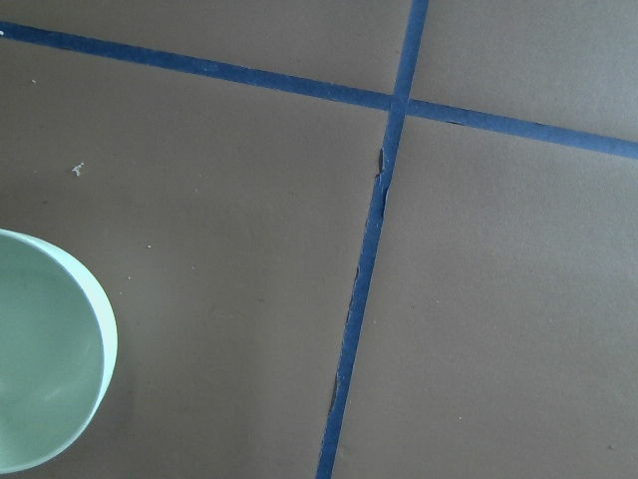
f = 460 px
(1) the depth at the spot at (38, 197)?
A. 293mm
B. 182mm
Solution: A
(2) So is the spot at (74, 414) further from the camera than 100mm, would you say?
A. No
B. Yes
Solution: B
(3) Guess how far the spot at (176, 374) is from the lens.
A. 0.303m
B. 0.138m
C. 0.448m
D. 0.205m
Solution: A
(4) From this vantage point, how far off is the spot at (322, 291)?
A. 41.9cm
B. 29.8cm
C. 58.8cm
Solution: B
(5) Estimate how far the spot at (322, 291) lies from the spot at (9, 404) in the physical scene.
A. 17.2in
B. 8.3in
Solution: B
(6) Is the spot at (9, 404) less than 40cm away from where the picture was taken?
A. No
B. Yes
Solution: B
